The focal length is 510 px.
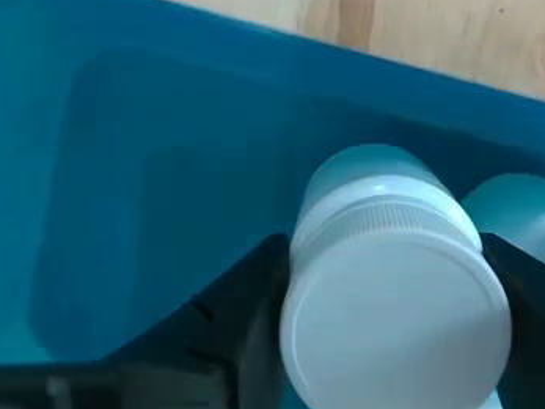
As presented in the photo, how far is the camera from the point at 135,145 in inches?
6.48

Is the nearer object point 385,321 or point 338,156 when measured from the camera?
point 385,321

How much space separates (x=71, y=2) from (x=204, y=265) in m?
0.089

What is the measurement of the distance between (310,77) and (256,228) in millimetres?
50

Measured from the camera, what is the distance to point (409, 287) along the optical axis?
77 mm

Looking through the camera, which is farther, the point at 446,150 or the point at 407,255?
the point at 446,150

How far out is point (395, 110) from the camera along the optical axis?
0.501 feet

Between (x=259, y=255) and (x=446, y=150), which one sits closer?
(x=259, y=255)

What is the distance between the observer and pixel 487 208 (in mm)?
135

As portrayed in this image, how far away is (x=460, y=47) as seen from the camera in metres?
0.148

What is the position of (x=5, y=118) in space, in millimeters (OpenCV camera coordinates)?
(-81, -27, 168)

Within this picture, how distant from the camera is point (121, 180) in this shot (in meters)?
0.167

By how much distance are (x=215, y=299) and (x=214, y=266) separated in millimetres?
93

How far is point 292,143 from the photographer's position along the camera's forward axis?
0.520ft

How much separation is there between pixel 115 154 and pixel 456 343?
0.401 feet

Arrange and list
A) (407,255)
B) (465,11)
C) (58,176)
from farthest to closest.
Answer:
(58,176)
(465,11)
(407,255)

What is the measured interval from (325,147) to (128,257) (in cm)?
7.3

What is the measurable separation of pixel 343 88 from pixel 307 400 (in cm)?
9.7

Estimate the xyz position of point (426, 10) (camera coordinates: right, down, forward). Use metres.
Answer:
(0.046, -0.058, 0.147)

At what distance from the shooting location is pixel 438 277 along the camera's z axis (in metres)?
0.076

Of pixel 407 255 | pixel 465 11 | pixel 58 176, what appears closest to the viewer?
pixel 407 255

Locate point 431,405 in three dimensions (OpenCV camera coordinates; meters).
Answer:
(0.026, 0.033, 0.082)

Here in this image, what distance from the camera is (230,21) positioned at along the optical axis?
0.504 feet
